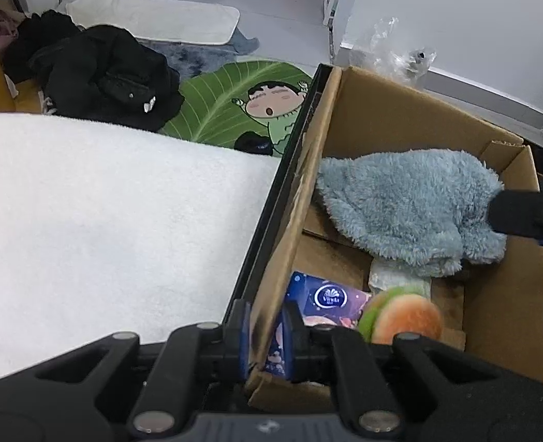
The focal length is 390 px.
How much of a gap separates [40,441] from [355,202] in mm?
222

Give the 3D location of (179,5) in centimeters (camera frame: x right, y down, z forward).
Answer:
(-34.6, -81.0, 126.1)

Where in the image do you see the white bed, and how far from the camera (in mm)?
(39, 224), 256 mm

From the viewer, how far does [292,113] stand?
40.51 inches

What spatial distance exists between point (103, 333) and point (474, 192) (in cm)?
25.3

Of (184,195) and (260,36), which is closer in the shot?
(184,195)

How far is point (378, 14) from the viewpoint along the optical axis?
1.022 m

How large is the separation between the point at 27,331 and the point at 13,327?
12 millimetres

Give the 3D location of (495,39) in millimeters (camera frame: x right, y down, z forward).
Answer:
(741, -593, 1007)

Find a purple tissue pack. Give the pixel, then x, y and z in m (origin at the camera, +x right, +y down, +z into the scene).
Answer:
(326,298), at (0.032, 0.045, 0.219)

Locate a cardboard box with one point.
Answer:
(516, 316)

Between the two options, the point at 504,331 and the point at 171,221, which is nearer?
the point at 504,331

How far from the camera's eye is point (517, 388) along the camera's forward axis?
0.201 feet

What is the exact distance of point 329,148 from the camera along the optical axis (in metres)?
0.291

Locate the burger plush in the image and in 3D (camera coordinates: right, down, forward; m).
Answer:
(404,319), at (0.074, 0.055, 0.201)

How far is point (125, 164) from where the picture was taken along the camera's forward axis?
29.4 cm

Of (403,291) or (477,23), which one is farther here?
(477,23)

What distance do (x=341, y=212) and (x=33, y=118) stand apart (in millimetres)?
292

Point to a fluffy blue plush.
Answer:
(406, 209)

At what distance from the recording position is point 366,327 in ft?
0.674

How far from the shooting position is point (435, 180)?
222 millimetres

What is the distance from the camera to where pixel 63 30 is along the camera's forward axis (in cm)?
100.6
